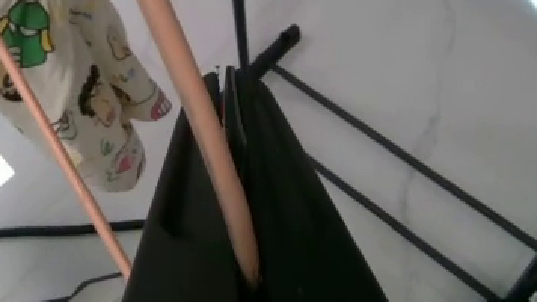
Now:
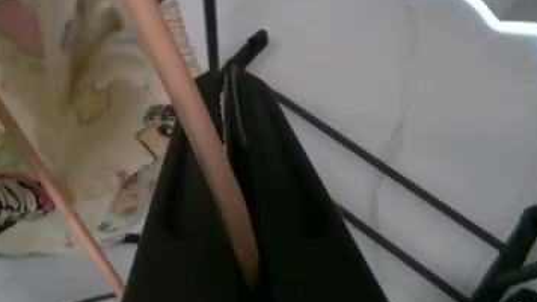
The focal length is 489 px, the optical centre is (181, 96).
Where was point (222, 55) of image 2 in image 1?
[252, 50]
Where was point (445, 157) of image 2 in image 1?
[482, 154]
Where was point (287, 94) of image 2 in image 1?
[320, 90]
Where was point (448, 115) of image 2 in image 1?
[487, 111]
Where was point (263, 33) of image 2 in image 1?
[295, 29]
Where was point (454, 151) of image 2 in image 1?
[492, 148]
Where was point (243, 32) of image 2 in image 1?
[274, 27]
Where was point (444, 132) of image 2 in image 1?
[482, 128]
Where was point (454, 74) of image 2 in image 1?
[495, 70]
